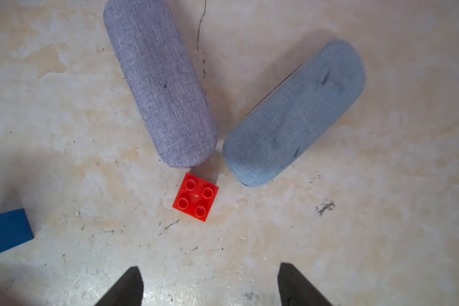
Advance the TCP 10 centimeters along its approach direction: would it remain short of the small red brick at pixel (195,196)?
nope
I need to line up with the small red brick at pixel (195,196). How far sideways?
left: 1.3 centimeters
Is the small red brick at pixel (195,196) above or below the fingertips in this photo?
above
